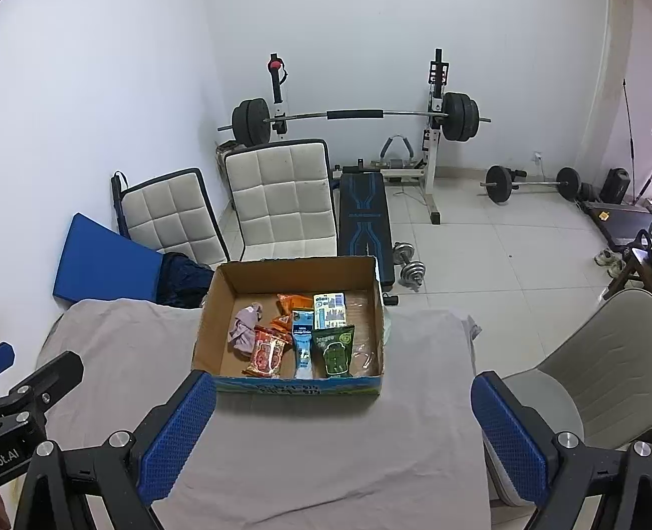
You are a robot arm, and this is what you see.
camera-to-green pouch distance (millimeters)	526
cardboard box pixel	(209, 324)
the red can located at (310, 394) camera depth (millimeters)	not in view
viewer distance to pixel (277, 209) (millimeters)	1203
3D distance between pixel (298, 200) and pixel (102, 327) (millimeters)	827
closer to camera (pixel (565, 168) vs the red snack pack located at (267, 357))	red snack pack located at (267, 357)
